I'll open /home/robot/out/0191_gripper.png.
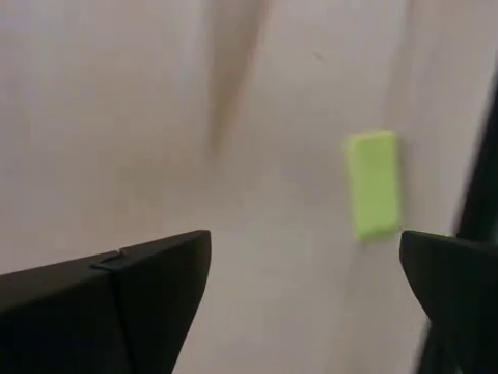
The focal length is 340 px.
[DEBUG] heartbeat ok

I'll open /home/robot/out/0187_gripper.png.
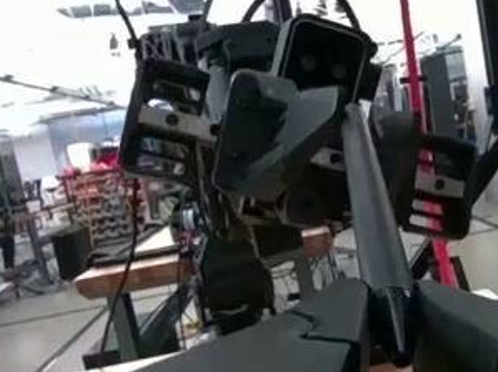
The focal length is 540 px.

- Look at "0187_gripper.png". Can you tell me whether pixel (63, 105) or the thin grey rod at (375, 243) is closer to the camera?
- The thin grey rod at (375, 243).
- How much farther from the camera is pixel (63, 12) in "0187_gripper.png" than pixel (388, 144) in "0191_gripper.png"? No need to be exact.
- 4940 millimeters.
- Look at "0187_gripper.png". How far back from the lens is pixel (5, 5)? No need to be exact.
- 4903 millimeters.
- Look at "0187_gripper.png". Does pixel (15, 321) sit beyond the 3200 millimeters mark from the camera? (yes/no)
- Yes.
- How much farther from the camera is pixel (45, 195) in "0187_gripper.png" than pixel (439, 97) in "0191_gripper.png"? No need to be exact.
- 5156 millimeters.
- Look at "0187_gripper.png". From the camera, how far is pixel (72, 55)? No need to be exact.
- 5206 millimeters.
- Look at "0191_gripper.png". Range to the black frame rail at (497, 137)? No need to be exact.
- 161 millimeters.
